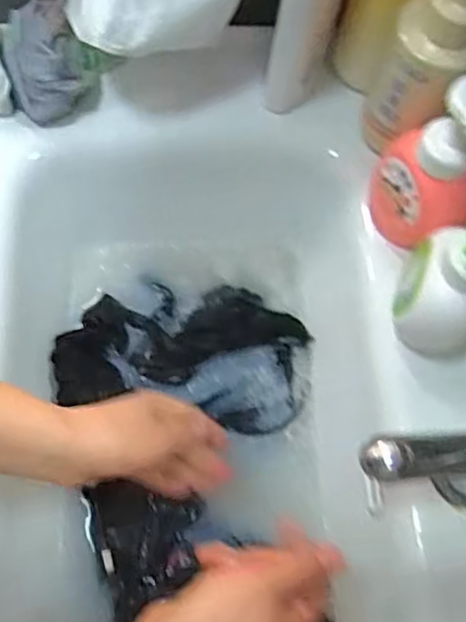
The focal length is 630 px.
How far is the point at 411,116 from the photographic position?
54.2 cm

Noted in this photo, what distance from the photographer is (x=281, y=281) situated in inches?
26.41

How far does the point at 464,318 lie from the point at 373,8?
27.5 centimetres

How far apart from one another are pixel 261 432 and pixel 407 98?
12.70 inches

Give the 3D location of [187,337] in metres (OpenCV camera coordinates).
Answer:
(-0.046, 0.027, 0.628)

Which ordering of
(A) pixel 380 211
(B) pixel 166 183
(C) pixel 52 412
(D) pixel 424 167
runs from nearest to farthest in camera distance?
(C) pixel 52 412
(D) pixel 424 167
(A) pixel 380 211
(B) pixel 166 183

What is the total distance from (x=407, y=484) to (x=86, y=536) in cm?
27.6

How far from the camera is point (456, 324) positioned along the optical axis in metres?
0.489

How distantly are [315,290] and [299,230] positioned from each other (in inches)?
2.53

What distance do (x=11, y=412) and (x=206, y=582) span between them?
148mm

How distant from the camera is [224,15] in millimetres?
519

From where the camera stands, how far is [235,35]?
64.2 centimetres

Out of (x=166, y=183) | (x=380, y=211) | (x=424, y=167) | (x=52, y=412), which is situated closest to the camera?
(x=52, y=412)

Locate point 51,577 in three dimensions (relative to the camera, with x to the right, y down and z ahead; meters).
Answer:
(-0.149, 0.219, 0.501)

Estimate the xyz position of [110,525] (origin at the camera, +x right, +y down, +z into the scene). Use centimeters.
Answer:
(-11.1, 19.4, 55.7)

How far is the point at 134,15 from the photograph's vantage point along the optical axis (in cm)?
48.4

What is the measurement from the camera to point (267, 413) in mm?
618

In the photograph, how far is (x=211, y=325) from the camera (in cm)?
62.8

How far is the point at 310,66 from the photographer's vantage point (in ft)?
1.951

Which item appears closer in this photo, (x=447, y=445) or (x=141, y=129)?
(x=447, y=445)

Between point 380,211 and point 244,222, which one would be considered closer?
point 380,211

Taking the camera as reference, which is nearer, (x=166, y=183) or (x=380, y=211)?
(x=380, y=211)

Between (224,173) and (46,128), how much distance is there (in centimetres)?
17.8
